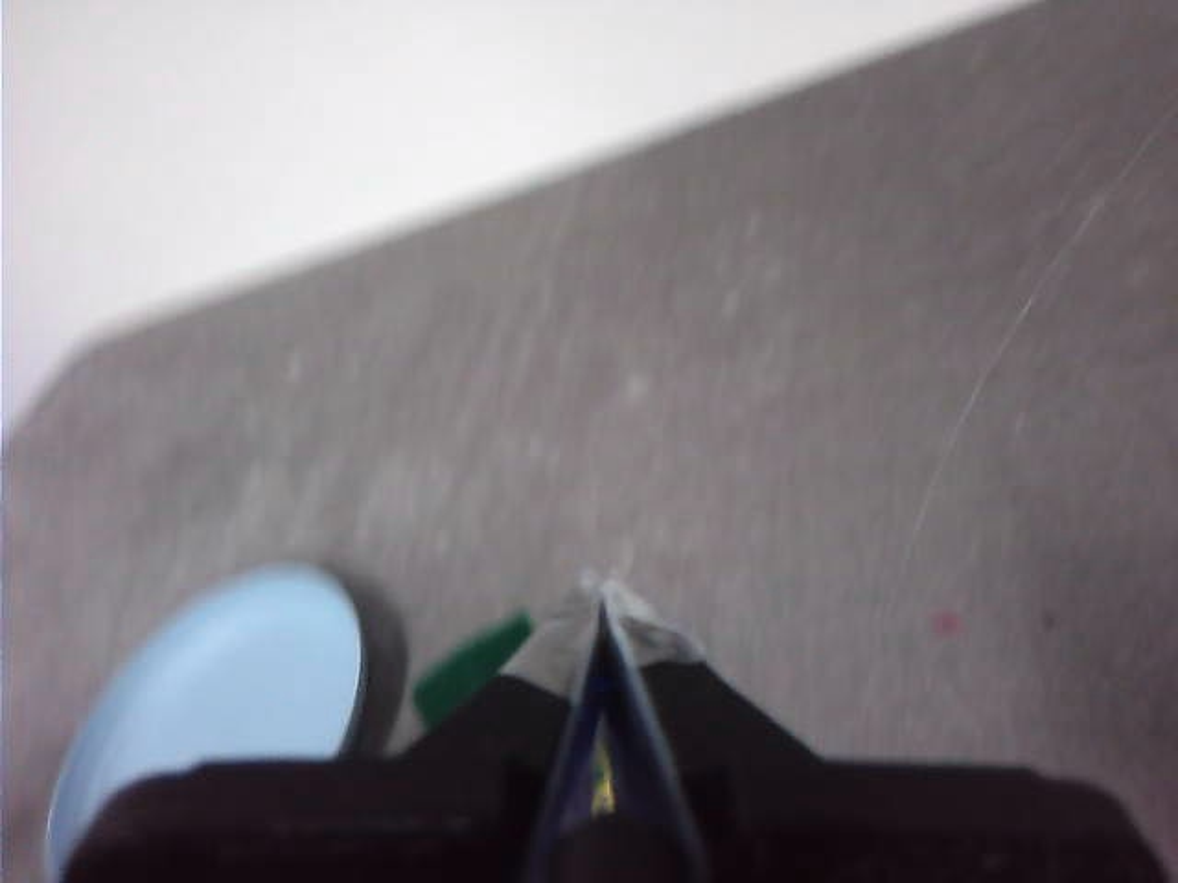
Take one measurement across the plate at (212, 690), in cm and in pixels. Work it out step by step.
Physical size ≈ 18.3 cm
Edges: (64, 759), (361, 635)
Size in pixels = √((361 - 64)² + (759 - 635)²) = 322 px
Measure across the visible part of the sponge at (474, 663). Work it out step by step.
Physical size ≈ 6.8 cm
Edges: (416, 711), (530, 618)
Size in pixels = √((530 - 416)² + (711 - 618)²) = 147 px
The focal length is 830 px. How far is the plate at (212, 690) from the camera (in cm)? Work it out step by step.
Depth = focal length × physical size / size in pixels = 830 × 18.3 / 322 = 47.2 cm
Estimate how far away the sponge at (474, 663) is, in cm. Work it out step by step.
Depth = focal length × physical size / size in pixels = 830 × 6.8 / 147 = 38.4 cm
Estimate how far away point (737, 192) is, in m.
0.624
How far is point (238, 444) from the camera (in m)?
0.692
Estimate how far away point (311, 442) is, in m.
0.646
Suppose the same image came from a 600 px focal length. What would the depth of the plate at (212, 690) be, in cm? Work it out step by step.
Depth = focal length × physical size / size in pixels = 600 × 18.3 / 322 = 34.1 cm
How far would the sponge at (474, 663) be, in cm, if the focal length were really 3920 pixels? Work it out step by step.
Depth = focal length × physical size / size in pixels = 3920 × 6.8 / 147 = 181.3 cm
